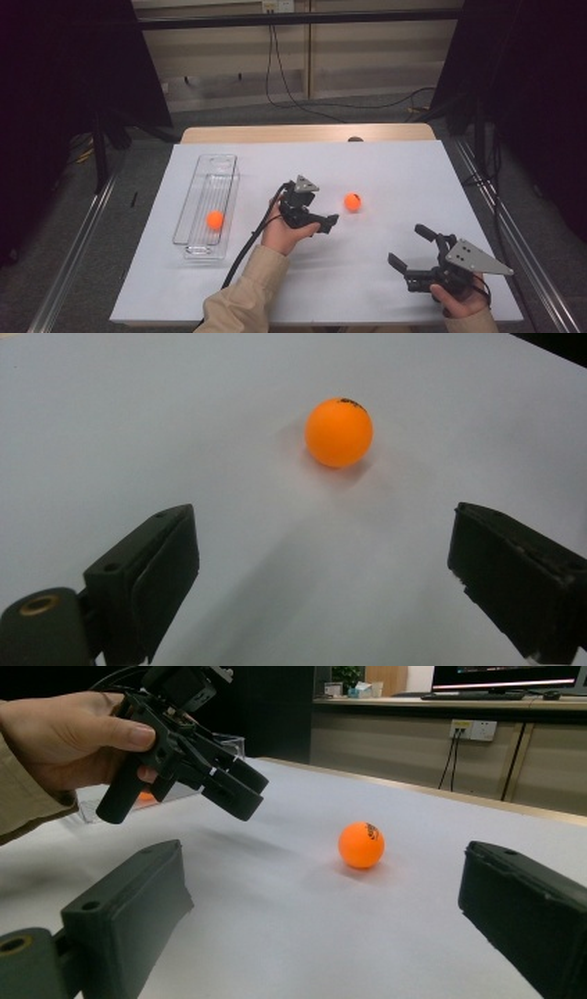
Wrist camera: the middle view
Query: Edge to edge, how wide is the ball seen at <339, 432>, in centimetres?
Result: ~3.8 centimetres.
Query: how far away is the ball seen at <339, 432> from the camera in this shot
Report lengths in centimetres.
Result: ~16.3 centimetres.
